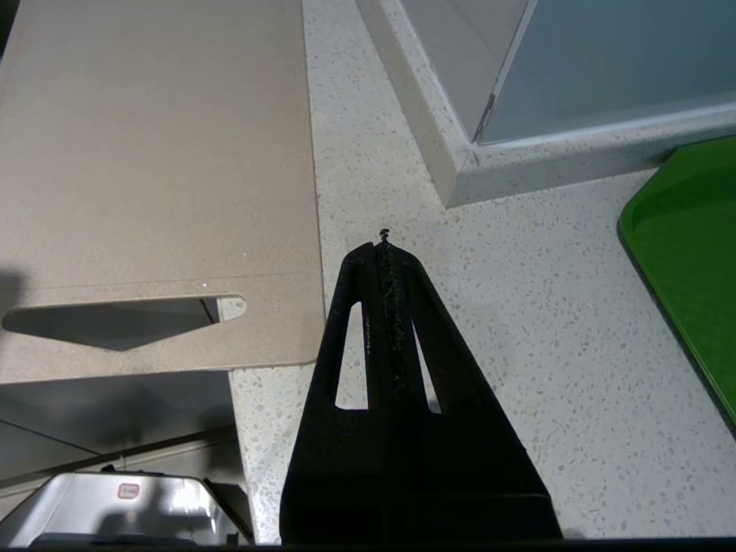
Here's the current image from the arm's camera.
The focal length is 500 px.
How far from the camera would you say the spot at pixel [626, 265] is? 35.4 cm from the camera.
distance from camera to the spot at pixel [491, 115]? Roughly 31.2 cm.
Report the depth value at the spot at pixel [533, 280]. Its depth is about 34.5 cm.
